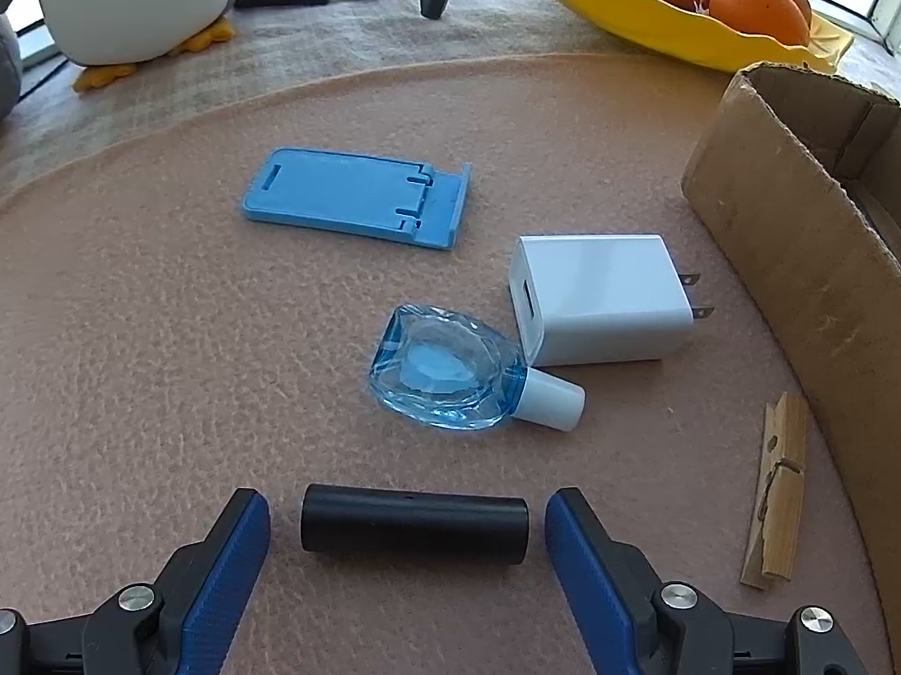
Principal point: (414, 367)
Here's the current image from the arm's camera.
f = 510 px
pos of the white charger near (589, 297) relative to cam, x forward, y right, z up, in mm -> 125, 47, 17
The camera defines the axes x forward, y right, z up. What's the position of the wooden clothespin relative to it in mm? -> 107, 101, -41
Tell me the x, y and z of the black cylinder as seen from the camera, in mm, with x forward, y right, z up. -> 107, -15, -35
